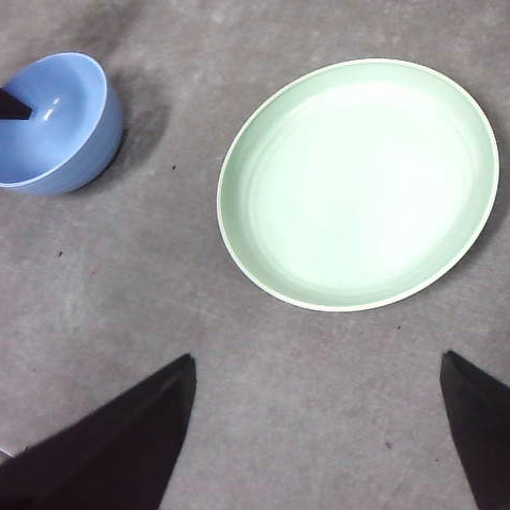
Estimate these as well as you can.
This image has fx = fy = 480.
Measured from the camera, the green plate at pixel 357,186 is 35.4 centimetres away.
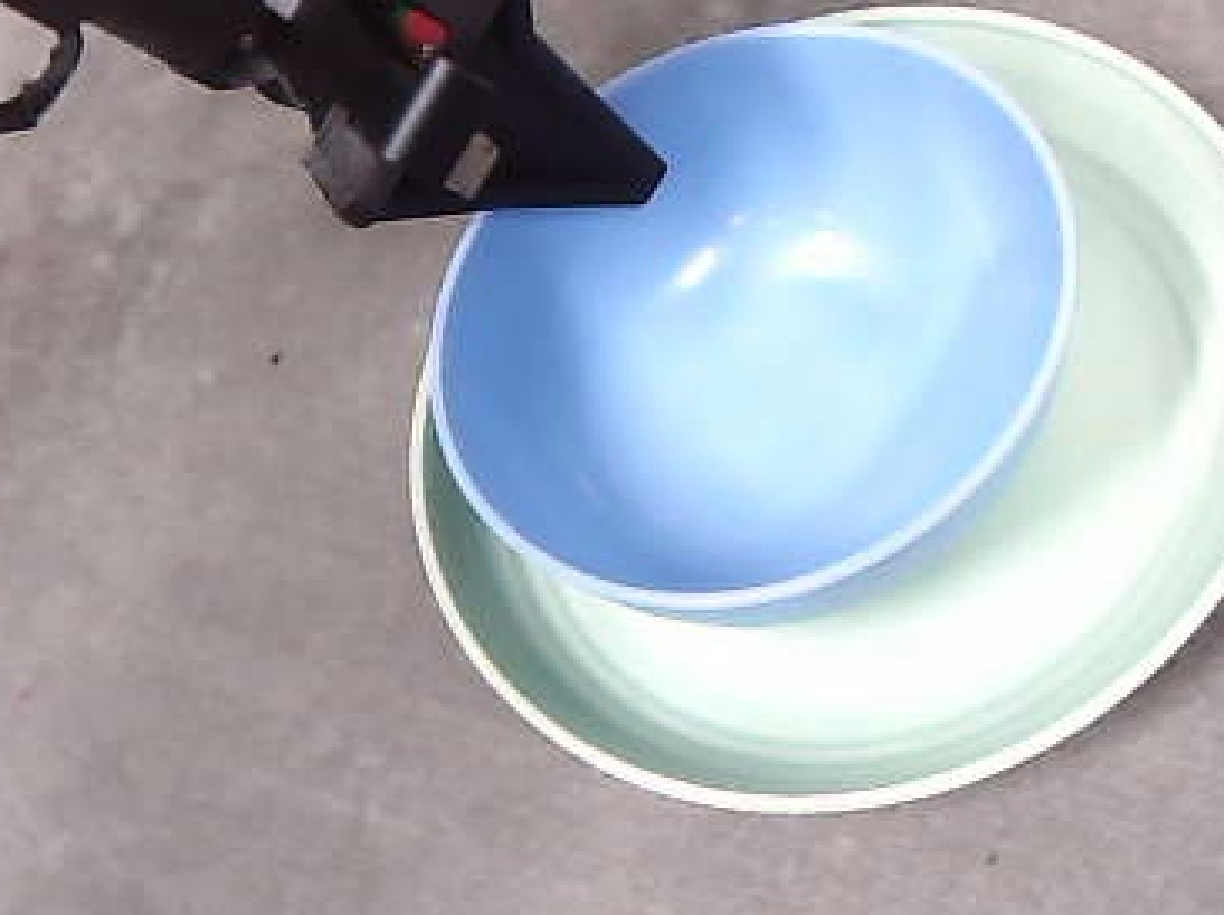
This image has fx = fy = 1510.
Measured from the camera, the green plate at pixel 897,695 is 32.3 centimetres away.
